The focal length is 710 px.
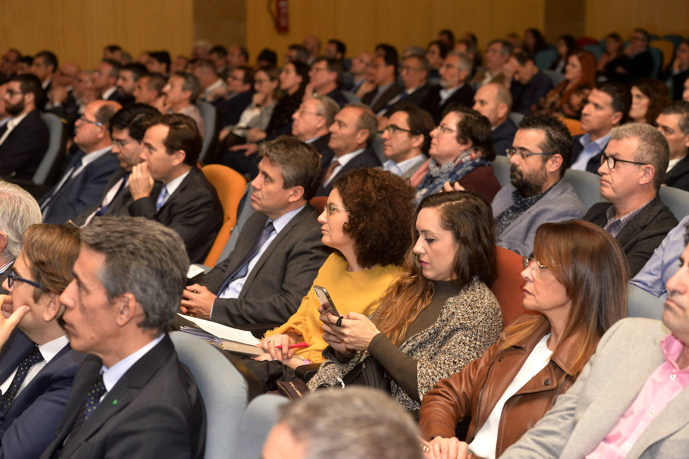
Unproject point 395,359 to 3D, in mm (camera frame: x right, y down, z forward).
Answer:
(152, 385, 2104)

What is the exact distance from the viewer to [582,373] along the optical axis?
1664mm

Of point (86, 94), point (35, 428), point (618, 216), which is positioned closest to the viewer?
point (35, 428)

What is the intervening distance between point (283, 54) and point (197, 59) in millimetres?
3340

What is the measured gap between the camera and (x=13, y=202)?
241 centimetres

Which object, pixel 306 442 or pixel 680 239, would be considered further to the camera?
pixel 680 239

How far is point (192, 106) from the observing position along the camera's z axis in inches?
244

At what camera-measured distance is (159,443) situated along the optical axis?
1.40m

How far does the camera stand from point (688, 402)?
4.64 feet

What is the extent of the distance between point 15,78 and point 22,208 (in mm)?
4401

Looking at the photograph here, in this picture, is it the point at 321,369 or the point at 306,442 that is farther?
the point at 321,369

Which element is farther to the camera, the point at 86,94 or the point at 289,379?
the point at 86,94

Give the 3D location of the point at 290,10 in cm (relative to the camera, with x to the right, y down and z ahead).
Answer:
(-99, -398, 1295)

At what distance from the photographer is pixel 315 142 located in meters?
5.15

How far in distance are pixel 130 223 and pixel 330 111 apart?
12.4 feet

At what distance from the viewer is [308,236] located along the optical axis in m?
3.03

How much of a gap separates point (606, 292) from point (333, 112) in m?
3.68

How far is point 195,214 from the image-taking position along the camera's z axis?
12.2 ft

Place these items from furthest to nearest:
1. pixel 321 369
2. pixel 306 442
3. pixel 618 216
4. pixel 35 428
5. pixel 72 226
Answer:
pixel 618 216 → pixel 321 369 → pixel 72 226 → pixel 35 428 → pixel 306 442

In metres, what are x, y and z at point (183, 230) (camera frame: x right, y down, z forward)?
(-0.83, 0.01, 3.68)

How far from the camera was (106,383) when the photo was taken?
5.18 feet

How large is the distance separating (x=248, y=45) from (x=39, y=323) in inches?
456

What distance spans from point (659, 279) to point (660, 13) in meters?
10.8
